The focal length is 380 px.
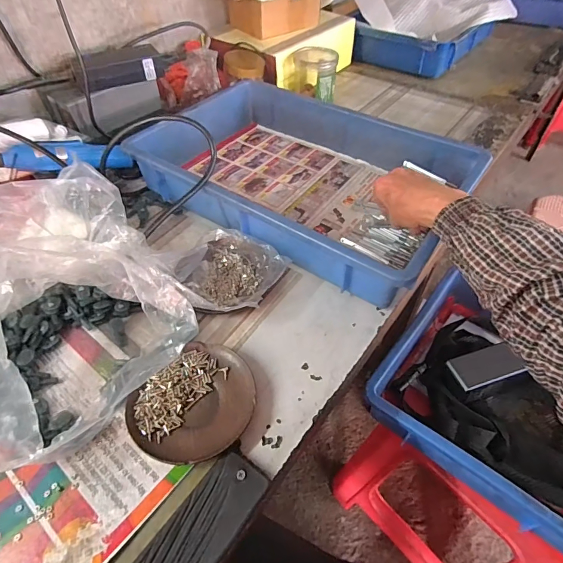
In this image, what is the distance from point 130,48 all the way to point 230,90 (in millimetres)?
166

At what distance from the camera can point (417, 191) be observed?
411mm

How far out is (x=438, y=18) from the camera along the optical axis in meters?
0.900

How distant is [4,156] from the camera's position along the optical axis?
1.657 ft

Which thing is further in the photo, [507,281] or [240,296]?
[240,296]

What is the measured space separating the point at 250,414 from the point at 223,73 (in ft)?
2.132

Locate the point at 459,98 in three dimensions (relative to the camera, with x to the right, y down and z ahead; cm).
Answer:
(37.5, -38.5, 79.3)

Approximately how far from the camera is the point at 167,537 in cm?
29.1

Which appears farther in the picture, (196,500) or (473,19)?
(473,19)

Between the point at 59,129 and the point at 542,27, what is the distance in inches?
50.99

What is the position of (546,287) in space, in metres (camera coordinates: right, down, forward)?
(0.214, 0.005, 0.303)

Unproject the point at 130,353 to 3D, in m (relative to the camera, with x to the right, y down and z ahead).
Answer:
(-0.158, 0.076, 0.403)

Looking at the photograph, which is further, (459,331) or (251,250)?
(459,331)

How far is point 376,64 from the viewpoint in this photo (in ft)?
2.976

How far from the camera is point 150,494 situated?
1.038 ft

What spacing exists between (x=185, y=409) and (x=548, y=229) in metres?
0.359

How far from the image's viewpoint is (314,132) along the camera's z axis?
66.3cm

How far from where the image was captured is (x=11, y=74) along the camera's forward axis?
0.561 m

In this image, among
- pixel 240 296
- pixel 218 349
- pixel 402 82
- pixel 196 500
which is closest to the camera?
pixel 196 500

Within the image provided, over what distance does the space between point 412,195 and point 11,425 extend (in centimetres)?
44.3

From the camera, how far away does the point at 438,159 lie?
1.843 ft

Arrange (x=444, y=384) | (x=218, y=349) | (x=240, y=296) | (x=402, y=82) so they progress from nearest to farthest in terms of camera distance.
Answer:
(x=218, y=349) < (x=240, y=296) < (x=444, y=384) < (x=402, y=82)

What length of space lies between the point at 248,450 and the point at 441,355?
339mm
